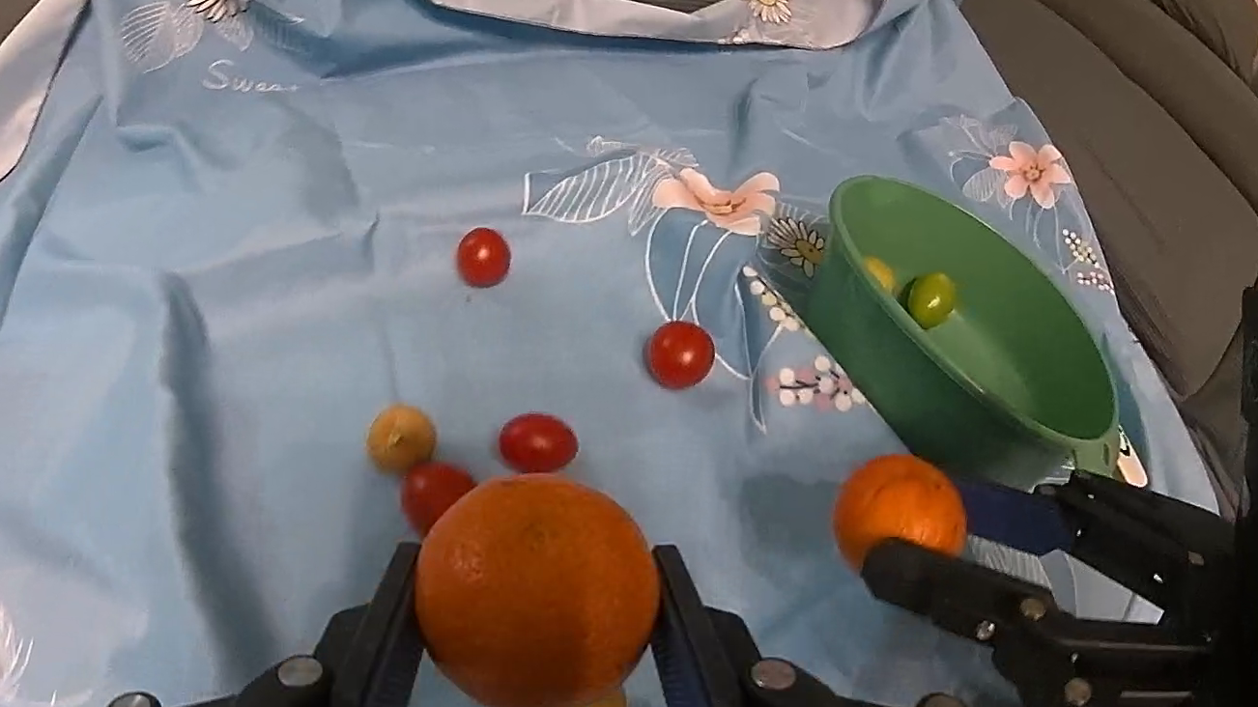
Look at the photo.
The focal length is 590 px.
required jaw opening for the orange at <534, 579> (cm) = 4.2
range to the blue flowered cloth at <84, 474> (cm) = 19.2
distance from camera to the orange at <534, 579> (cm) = 9.1
